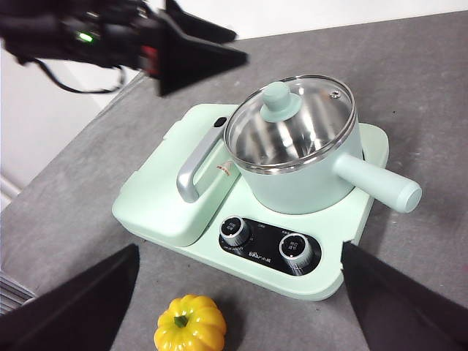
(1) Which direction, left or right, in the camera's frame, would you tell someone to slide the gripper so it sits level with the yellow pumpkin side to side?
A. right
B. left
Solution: B
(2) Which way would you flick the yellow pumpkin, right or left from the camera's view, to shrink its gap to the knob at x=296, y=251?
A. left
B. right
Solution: B
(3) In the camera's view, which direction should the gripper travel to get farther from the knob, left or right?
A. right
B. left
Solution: B
